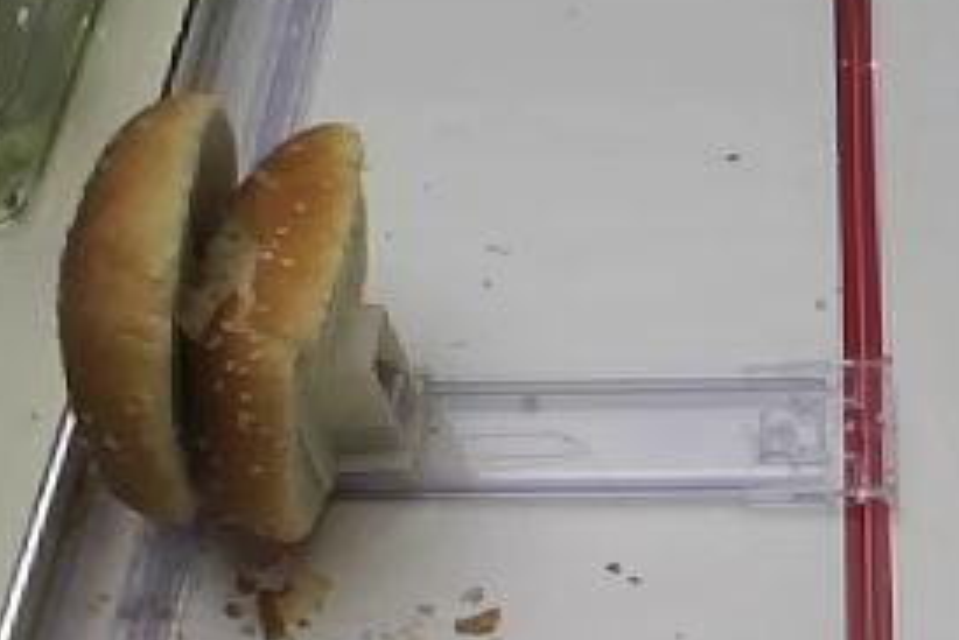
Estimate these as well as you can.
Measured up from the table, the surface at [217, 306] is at 3 inches.
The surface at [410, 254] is 0 inches above the table.
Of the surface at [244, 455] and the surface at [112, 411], the surface at [244, 455] is lower.
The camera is 13 inches above the table.
